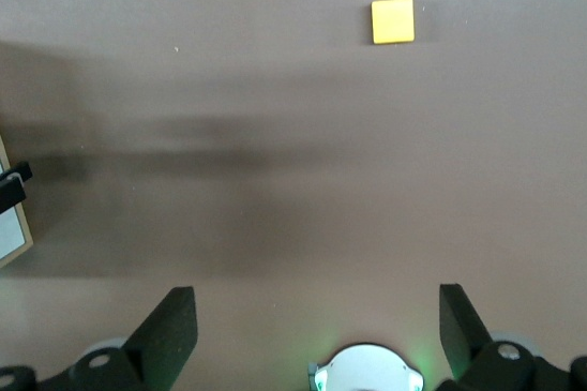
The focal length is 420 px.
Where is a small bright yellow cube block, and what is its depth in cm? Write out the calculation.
Pixel: (391, 15)
Endpoints: (373, 21), (412, 20)
Apparent span = sqrt((412 - 373)**2 + (21 - 20)**2) = 39 px
Real span ~ 4.9 cm
Depth = focal length * real span / apparent span = 420 * 4.9 / 39 = 52.8 cm
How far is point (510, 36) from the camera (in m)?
0.545
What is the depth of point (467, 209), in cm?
62.0
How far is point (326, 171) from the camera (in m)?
0.622
